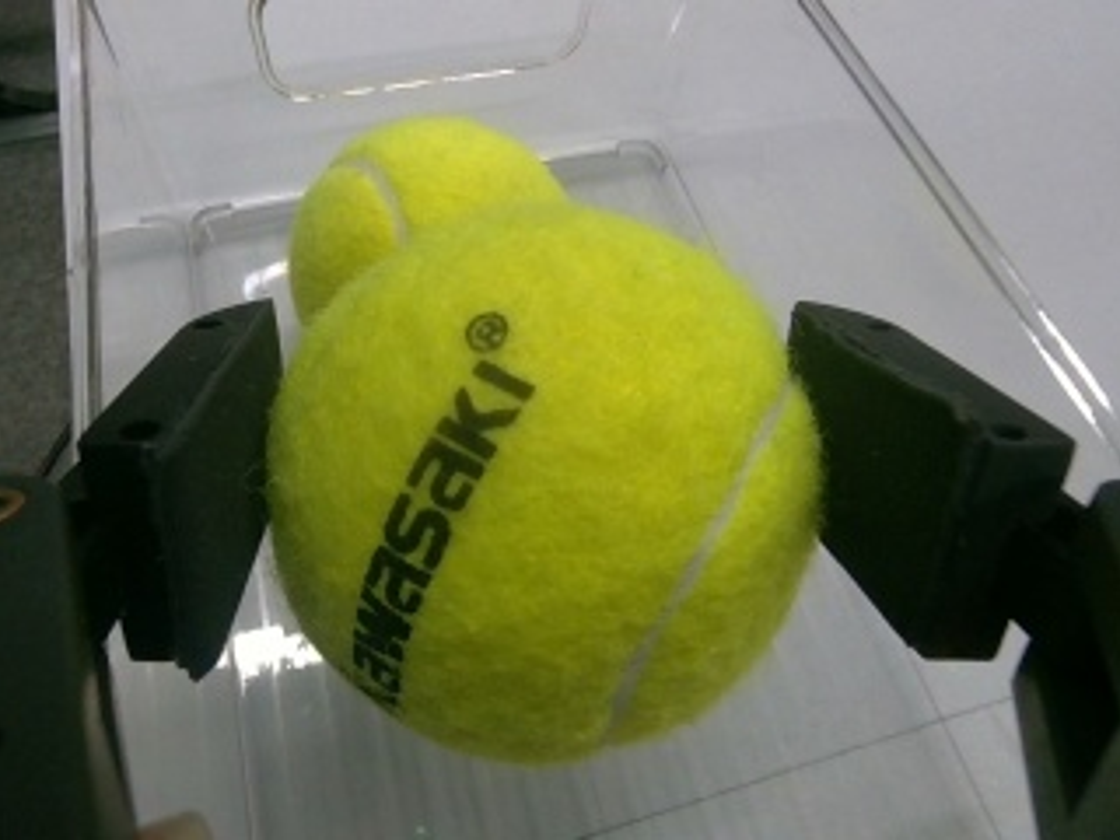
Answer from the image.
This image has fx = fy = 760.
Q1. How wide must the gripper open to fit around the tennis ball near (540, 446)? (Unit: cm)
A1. 5.4

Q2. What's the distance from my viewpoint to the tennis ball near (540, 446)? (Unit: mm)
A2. 61

